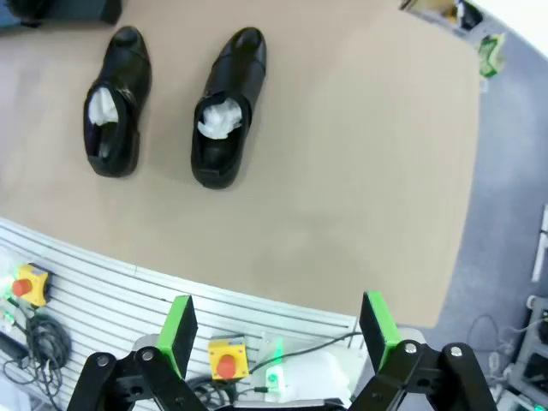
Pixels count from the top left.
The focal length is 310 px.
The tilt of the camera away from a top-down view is 4°.
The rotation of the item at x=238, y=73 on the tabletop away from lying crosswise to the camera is 78°.
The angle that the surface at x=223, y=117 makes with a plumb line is 65°.
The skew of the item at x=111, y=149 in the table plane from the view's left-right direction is 89°.
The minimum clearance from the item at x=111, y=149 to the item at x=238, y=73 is 0.093 m.
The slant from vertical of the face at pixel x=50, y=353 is 74°.
